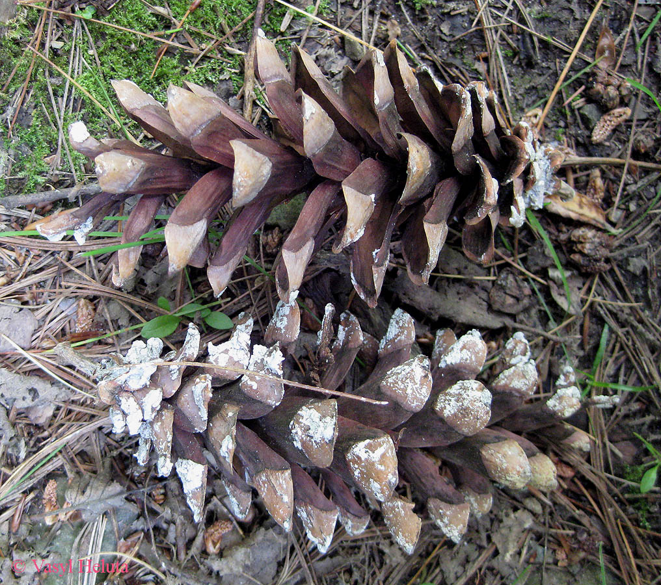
Prompt: I want to know how far the tan scale tip at pixel (x=374, y=466) is from the pine cone at pixel (x=326, y=158). Measure in inches.
Response: 2.8

Prompt: please estimate depth for the pine cone at pixel (x=326, y=158)
Measure in inches.
Response: 5.7

Prompt: Would you say pixel (x=395, y=185) or the tan scale tip at pixel (x=374, y=466) is farther from the camera?
Response: pixel (x=395, y=185)

